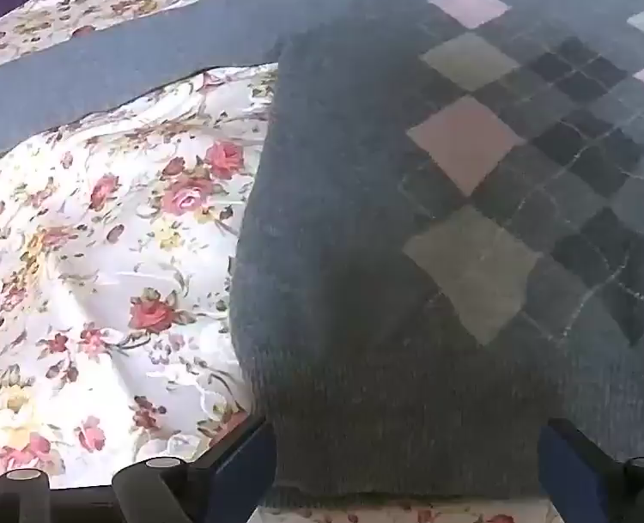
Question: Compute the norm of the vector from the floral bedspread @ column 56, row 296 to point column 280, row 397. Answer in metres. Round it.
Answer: Roughly 0.12 metres

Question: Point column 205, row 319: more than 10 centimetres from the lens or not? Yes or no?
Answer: Yes

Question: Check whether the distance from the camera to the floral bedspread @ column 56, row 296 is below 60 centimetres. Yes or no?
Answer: Yes

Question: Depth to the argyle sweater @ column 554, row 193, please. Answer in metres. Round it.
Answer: Roughly 0.28 metres

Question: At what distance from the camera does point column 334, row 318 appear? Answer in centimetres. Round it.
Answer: Roughly 24 centimetres

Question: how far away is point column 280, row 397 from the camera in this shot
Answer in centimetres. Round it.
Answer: Roughly 22 centimetres

